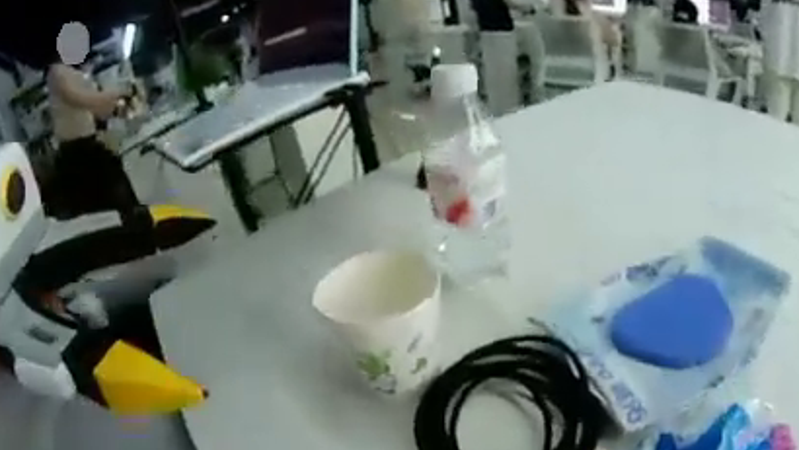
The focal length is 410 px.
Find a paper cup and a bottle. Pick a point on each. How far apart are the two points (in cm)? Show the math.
Paper cup: at (380, 297), depth ≈ 26.9 cm
Bottle: at (466, 168), depth ≈ 27.4 cm
Difference across the image ≈ 10.5 cm
Depth difference = 27.4 − 26.9 = 0.5 cm
Straight-line distance = √(difference across the image² + depth difference²) = √(10.5² + 0.5²) = 10.5 cm
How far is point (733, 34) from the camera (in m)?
1.970
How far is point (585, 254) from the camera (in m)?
0.359
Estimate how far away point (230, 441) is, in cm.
25.5
